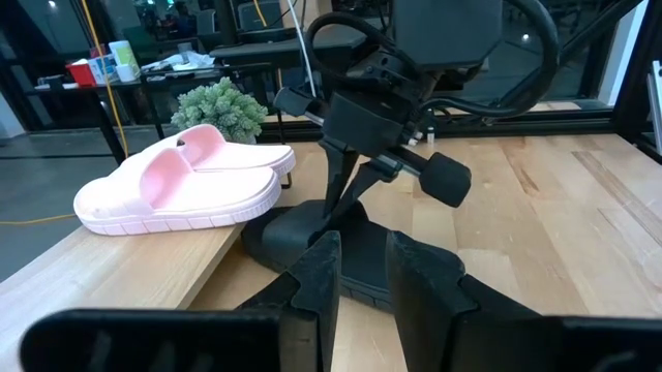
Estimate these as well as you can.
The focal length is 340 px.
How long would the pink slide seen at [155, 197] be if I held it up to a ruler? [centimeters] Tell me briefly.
24.6 centimeters or so.
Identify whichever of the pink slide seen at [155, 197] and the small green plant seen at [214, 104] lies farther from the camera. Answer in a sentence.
The small green plant is deeper.
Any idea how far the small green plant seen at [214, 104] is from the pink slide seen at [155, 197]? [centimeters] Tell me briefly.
Straight line: 20.8 centimeters.
